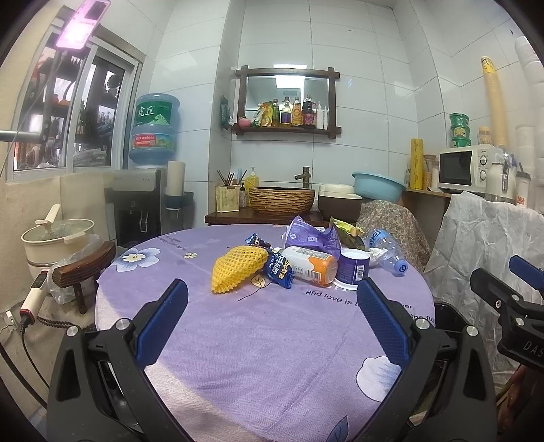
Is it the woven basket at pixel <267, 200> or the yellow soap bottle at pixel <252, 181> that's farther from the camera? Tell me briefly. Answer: Probably the yellow soap bottle.
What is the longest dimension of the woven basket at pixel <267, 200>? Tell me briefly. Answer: I make the woven basket at pixel <267, 200> about 342 millimeters.
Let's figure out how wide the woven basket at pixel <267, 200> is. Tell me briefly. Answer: I'd estimate 136 millimeters.
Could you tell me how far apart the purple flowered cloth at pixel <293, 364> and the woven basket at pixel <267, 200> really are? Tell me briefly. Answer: Best guess: 919 millimeters.
